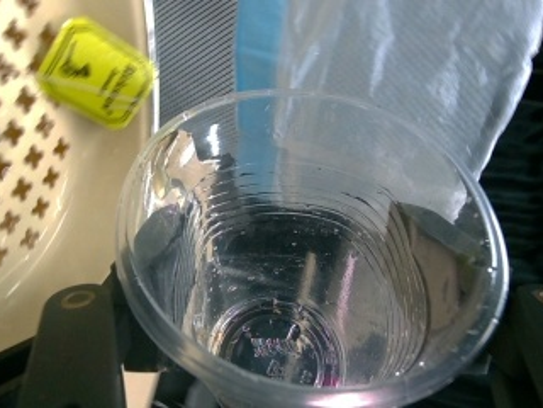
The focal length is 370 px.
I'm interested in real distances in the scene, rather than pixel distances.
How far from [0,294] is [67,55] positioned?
0.080 meters

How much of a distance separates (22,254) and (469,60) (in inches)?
8.05

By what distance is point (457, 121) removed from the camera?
190 mm

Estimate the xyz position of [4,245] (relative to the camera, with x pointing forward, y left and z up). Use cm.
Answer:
(11.4, 8.6, -1.3)

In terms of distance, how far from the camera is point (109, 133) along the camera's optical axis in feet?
0.448

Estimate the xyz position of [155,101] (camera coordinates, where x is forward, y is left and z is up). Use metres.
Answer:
(0.135, 0.043, 0.038)

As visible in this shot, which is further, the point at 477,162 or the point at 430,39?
the point at 477,162

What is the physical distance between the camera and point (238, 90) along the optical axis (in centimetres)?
20.7

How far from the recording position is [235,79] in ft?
0.667

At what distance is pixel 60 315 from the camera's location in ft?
0.206

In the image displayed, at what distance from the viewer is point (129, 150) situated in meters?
0.139

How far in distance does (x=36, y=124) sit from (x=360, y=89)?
146 mm

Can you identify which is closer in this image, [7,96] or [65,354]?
[65,354]

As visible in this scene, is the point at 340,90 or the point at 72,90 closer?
the point at 72,90

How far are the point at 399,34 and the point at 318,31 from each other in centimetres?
3.8

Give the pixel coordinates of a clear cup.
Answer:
(311, 255)

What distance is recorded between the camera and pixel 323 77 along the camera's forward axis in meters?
0.191

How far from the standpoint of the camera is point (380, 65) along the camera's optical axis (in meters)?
0.182
